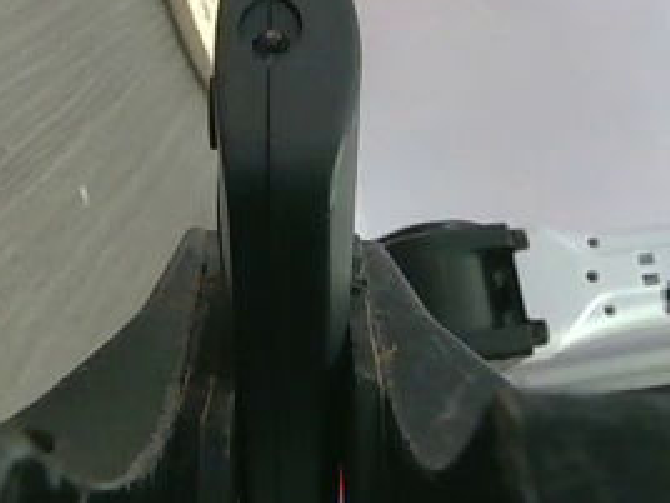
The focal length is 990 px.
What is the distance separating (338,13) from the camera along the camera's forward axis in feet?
0.303

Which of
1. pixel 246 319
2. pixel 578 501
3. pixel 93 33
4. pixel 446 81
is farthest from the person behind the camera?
pixel 446 81

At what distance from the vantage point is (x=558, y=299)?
1.566 ft

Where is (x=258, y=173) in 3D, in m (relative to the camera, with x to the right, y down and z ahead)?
(-0.007, -0.007, 0.089)

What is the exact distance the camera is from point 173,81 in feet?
1.717

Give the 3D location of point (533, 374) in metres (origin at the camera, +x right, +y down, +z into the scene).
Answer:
(0.098, 0.059, 0.497)

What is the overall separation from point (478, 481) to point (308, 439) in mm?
67

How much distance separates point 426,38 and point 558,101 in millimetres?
117

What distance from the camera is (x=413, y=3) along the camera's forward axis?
750mm

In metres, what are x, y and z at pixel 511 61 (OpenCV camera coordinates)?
(0.139, -0.150, 0.765)

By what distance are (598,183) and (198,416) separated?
0.761 meters

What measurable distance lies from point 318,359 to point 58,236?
0.968ft

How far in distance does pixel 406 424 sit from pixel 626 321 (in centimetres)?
42.4

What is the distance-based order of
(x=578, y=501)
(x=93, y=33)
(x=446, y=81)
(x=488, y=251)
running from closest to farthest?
(x=578, y=501) → (x=93, y=33) → (x=488, y=251) → (x=446, y=81)

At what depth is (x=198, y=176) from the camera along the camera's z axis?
531mm

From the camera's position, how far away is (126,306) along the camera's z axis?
422mm

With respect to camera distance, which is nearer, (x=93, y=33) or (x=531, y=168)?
(x=93, y=33)

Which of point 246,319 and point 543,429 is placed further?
point 246,319

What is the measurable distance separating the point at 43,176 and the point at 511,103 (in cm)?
48.8

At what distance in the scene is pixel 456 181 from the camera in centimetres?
81.8

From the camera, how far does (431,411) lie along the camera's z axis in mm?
82

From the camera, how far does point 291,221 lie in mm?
92
